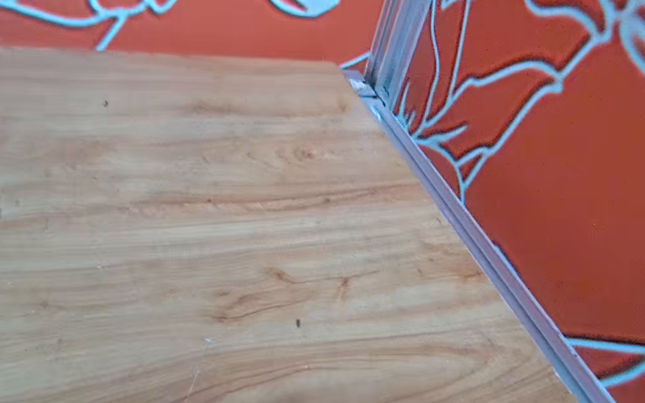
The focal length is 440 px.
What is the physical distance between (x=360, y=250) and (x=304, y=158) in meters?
0.099

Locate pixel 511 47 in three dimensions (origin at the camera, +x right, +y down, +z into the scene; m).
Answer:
(0.148, -0.109, 0.371)

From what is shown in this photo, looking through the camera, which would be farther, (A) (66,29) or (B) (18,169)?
(A) (66,29)

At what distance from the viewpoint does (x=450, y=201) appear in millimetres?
413

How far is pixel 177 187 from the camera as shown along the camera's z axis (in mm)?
295

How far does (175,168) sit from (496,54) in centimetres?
27.1

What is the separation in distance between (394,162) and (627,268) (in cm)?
18.4

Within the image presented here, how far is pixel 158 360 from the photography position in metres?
0.200

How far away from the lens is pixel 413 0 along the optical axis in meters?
0.482

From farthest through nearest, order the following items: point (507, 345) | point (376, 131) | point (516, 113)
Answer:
point (376, 131) > point (516, 113) > point (507, 345)

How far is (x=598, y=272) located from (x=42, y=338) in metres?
0.335

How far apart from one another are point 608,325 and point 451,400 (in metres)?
0.141

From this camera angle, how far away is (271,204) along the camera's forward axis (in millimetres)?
306

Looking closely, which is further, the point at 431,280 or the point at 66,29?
the point at 66,29

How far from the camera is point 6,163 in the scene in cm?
27.4

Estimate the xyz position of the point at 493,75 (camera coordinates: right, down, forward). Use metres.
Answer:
(0.141, -0.094, 0.388)

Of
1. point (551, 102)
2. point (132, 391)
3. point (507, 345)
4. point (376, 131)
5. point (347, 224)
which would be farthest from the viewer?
point (376, 131)

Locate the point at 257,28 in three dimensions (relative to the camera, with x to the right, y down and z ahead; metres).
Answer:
(-0.070, -0.168, 0.493)

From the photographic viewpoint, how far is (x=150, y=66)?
41.2 cm

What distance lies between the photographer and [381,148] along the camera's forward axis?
403 millimetres

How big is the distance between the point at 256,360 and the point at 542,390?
0.163 metres

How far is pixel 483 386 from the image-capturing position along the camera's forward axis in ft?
0.766

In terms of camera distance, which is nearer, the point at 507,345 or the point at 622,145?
the point at 507,345
